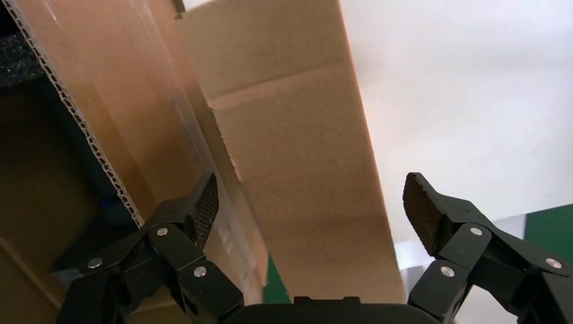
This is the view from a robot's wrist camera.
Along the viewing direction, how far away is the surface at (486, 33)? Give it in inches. Along the camera's viewing axis, the surface at (486, 33) is 11.8 in out.
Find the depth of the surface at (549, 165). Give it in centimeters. The camera sees the surface at (549, 165) at a depth of 37.3 cm.
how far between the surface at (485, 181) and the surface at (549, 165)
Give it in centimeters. A straight line from the surface at (485, 181) to the surface at (549, 165) would be 7.9 cm long.
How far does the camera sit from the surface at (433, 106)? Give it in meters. The distance between the lens and the surface at (433, 106) is 0.333 m.
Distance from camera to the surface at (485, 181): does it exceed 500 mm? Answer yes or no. No.
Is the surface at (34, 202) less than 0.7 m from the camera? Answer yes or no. Yes.
